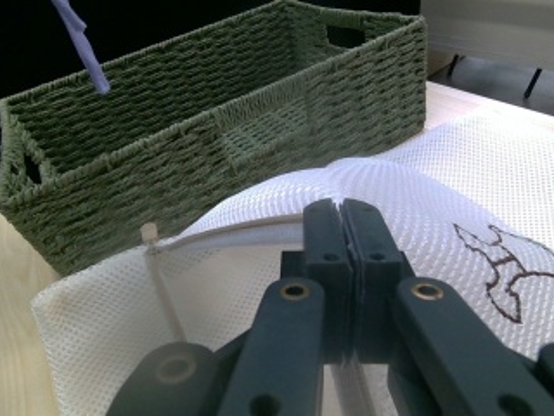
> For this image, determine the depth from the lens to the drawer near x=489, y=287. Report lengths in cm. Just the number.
Not in view.
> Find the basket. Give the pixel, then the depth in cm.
x=198, y=130, 28.3 centimeters
